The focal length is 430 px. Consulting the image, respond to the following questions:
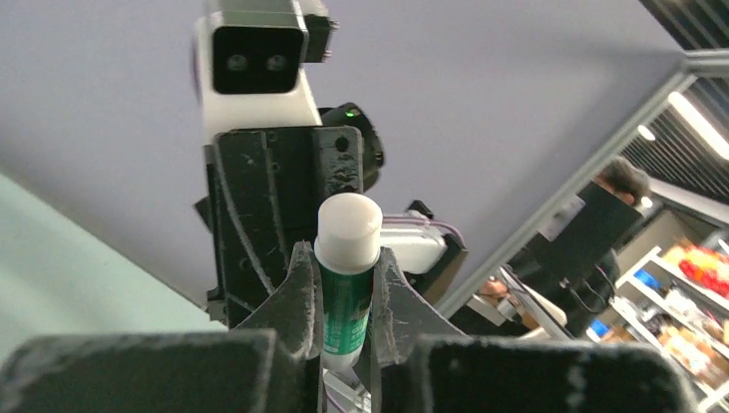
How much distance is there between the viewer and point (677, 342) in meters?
3.688

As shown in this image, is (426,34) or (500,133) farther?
(500,133)

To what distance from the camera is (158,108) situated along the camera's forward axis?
2.584ft

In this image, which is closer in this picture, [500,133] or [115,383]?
[115,383]

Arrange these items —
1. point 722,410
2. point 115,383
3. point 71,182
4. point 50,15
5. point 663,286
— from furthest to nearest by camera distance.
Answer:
point 663,286
point 722,410
point 71,182
point 50,15
point 115,383

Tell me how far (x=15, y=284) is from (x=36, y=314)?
0.057 m

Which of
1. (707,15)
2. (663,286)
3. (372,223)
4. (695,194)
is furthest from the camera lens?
(695,194)

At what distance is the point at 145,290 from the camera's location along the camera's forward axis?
753 mm

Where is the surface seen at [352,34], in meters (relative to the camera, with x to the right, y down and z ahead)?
(-0.022, -0.304, 0.754)

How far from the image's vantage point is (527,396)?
31 millimetres

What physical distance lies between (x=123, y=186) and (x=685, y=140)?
4.573 metres

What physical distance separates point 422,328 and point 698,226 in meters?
5.298

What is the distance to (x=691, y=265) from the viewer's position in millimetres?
3892

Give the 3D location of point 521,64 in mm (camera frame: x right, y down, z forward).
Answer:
(282, -257, 772)

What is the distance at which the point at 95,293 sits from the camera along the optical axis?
0.672 meters

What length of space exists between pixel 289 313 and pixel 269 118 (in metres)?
0.146

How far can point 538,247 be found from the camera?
0.990 m

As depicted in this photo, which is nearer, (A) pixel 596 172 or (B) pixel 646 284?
(A) pixel 596 172

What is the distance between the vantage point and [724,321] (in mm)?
3514

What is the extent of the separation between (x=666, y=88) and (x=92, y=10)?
1.039 meters

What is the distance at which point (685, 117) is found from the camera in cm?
350.9

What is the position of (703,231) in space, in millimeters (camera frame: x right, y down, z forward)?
(3320, 249, 4205)

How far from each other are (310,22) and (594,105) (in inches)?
29.86
